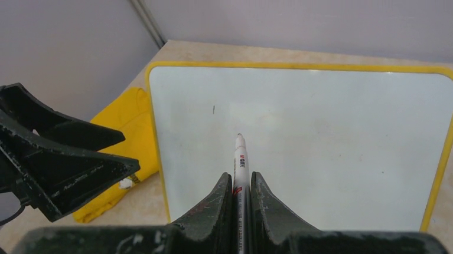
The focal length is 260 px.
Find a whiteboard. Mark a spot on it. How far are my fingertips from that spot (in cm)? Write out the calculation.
Where the fingertips would meet: at (243, 178), depth ≈ 14.9 cm
Whiteboard: at (343, 129), depth ≈ 26.1 cm
Forward = object depth − fingertip depth = 26.1 − 14.9 = 11.2 cm
Right of the fingertips ≈ 9.9 cm
Down from the fingertips ≈ -3.5 cm
Distance = √(forward² + right² + down²) = √(11.2² + 9.9² + (-3.5)²) = 15.4 cm
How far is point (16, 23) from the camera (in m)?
0.552
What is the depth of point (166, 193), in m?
0.399
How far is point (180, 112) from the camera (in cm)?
33.3
